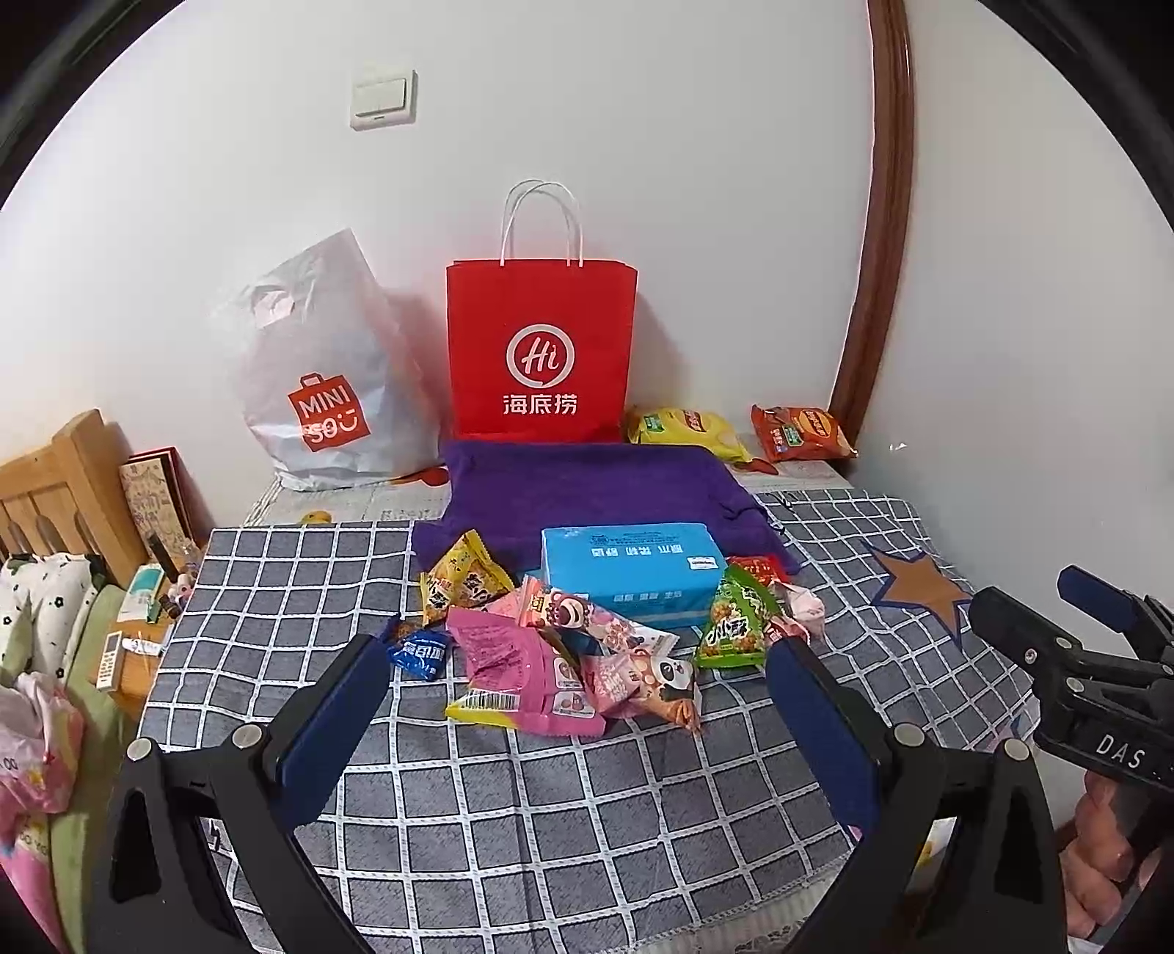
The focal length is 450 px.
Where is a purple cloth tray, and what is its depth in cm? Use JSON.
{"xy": [588, 485], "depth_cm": 56.7}
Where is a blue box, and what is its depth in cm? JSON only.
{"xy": [632, 569], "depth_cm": 35.9}
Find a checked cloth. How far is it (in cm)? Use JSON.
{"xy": [514, 808], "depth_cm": 23.4}
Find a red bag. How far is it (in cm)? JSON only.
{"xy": [541, 353], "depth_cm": 53.8}
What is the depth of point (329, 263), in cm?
37.0
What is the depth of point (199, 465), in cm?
61.4
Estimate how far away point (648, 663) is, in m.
0.287
